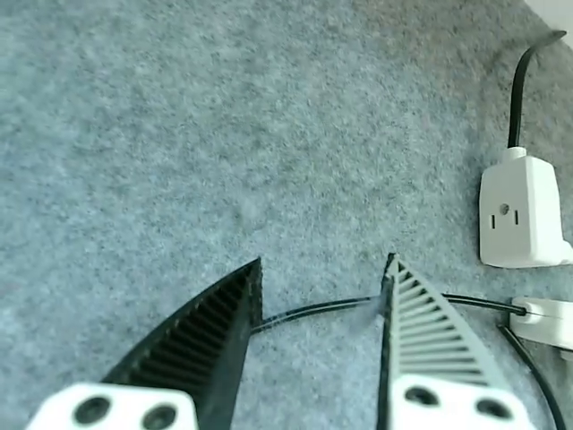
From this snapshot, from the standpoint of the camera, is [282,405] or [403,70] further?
[403,70]

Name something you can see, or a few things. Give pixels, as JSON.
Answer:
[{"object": "black cord", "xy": [314, 309]}]

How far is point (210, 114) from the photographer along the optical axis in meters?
0.16

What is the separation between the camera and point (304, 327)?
156 mm

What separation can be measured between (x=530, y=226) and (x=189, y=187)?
14.3 centimetres

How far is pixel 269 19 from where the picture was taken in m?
0.18

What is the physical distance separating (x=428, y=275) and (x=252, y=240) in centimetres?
8.4

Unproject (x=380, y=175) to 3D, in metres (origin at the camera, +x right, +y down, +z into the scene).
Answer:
(0.043, -0.018, 0.184)

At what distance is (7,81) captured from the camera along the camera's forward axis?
5.33 inches

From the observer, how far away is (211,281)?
0.15 metres

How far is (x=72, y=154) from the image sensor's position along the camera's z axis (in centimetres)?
13.9

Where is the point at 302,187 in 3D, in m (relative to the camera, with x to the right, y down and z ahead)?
(0.007, -0.011, 0.168)

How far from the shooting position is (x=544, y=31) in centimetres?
25.1

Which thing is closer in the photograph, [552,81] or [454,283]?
[454,283]

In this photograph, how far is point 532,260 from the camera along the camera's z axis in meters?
0.17

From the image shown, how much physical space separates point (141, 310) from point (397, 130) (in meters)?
0.14

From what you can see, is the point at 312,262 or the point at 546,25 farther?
the point at 546,25

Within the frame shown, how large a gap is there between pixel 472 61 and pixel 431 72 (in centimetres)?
3.1
